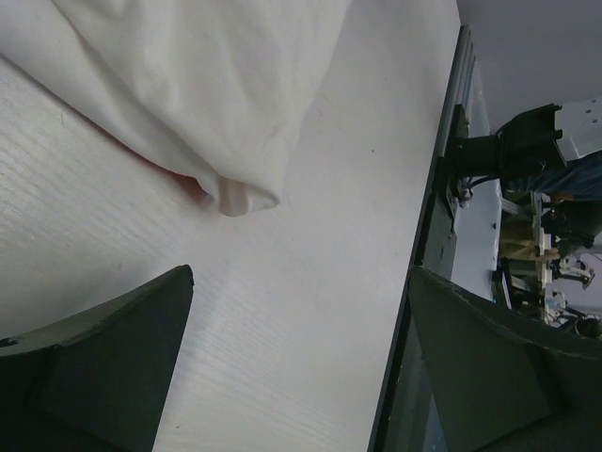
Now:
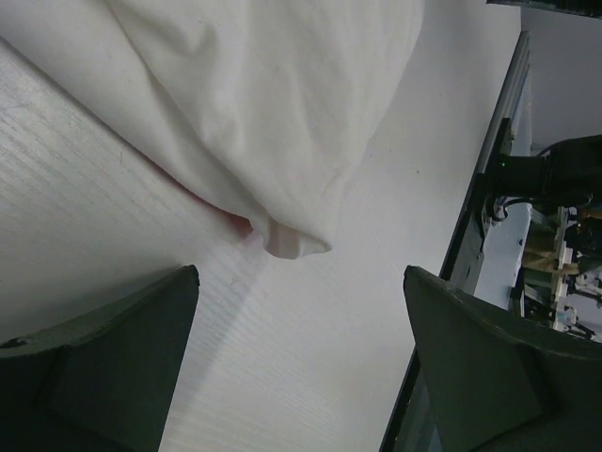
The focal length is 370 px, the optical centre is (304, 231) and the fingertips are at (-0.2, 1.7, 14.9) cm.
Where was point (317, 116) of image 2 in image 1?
[249, 77]
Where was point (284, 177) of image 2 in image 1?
[222, 131]
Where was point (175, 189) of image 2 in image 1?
[119, 149]
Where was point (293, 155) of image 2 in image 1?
[230, 112]
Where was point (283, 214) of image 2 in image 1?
[226, 166]
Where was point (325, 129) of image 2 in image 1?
[258, 88]
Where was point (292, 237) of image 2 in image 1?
[241, 193]
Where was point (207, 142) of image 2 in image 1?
[143, 100]
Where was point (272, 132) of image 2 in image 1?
[205, 90]
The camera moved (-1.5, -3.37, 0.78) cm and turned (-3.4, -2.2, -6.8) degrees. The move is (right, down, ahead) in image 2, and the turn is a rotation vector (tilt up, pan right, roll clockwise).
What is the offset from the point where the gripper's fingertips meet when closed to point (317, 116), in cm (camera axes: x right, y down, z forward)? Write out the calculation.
In image 1: (249, 77)
Lens distortion: small
Without the rotation = (249, 77) rotated by (3.4, 2.2, 6.8) degrees = (282, 47)
Parallax in y = 47 − 116 = -69 px
Pixels from centre = 47 − 231 = -184 px
Depth = (focal length × move down − pixels from centre × move ahead) ÷ parallax = (370 × (-3.37) − (-184) × 0.78) ÷ (-69) = (-1246.9 − (-143.52)) ÷ (-69) = -1103.38 ÷ (-69) = 16.0 cm
Right of the camera = (x − centre x) × depth ÷ focal length = (317 − 304) × 16.0 ÷ 370 = 0.6 cm
Down from the camera = (y − centre y) × depth ÷ focal length = (116 − 231) × 16.0 ÷ 370 = -5.0 cm
Offset = (right, down, depth) − fingertips = (0.6, -5.0, 16.0) − (-0.2, 1.7, 14.9) = (0.8, -6.7, 1.1) cm
If I closed now, would that point be between the fingertips? no
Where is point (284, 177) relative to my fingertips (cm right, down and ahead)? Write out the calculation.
In image 1: (222, 131)
Lens distortion: small
Without the rotation = (222, 131) rotated by (3.4, 2.2, 6.8) degrees = (249, 100)
Parallax in y = 100 − 177 = -77 px
Pixels from centre = 100 − 231 = -131 px
Depth = (focal length × move down − pixels from centre × move ahead) ÷ parallax = (370 × (-3.37) − (-131) × 0.78) ÷ (-77) = (-1246.9 − (-102.18)) ÷ (-77) = -1144.72 ÷ (-77) = 14.9 cm
Right of the camera = (x − centre x) × depth ÷ focal length = (284 − 304) × 14.9 ÷ 370 = -0.8 cm
Down from the camera = (y − centre y) × depth ÷ focal length = (177 − 231) × 14.9 ÷ 370 = -2.2 cm
Offset = (right, down, depth) − fingertips = (-0.8, -2.2, 14.9) − (-0.2, 1.7, 14.9) = (-0.6, -3.9, 0.0) cm
If I closed now, would that point be between the fingertips? no
